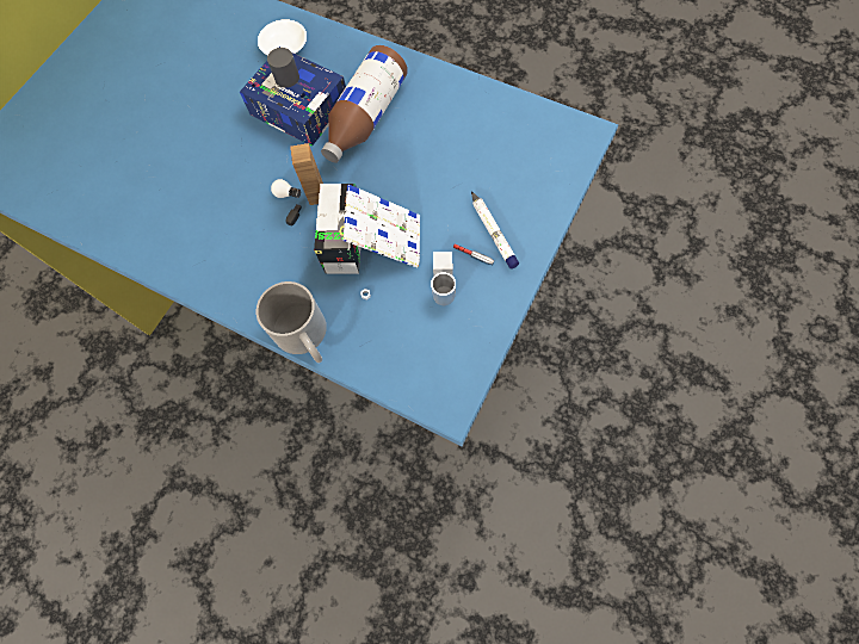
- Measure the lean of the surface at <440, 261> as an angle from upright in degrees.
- 90 deg
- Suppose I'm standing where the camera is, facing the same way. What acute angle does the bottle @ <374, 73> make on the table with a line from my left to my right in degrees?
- 64 deg
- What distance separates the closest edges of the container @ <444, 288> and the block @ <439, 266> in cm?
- 1.3 cm
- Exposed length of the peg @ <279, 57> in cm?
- 4.2 cm
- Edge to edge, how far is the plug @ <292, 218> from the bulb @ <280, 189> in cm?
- 1.0 cm
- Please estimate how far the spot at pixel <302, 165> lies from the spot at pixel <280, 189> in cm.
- 9.3 cm
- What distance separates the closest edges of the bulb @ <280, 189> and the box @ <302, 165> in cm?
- 0.9 cm
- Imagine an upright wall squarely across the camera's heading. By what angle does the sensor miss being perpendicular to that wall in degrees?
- 21 deg
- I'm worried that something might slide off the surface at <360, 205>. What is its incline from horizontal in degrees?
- 41 deg
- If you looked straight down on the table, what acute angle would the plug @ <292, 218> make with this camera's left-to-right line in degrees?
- 66 deg
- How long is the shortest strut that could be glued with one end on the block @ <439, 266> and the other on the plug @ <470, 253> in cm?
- 1.6 cm
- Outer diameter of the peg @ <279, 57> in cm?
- 3.9 cm
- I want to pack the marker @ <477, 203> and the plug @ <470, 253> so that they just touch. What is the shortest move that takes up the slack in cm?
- 1.4 cm
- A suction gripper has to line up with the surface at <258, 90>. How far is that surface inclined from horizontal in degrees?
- 2 deg
